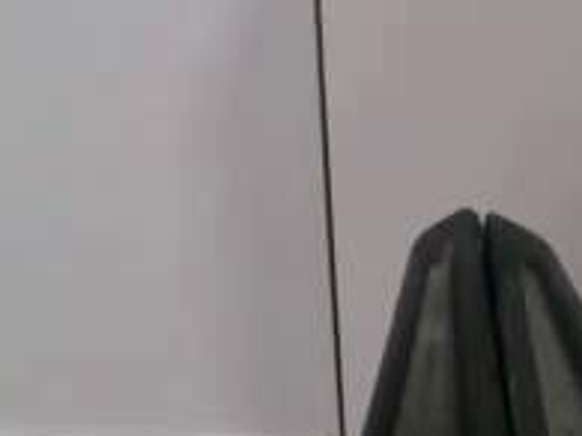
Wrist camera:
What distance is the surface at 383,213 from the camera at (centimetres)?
The depth is 47.7 centimetres.
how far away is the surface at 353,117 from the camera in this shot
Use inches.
About 17.6 inches.
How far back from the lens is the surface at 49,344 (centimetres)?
That's 86.5 centimetres.
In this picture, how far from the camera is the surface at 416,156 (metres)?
Its depth is about 0.458 metres.
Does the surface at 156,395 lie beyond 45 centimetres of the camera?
Yes.
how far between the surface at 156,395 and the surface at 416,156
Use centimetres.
The distance is about 51.3 centimetres.
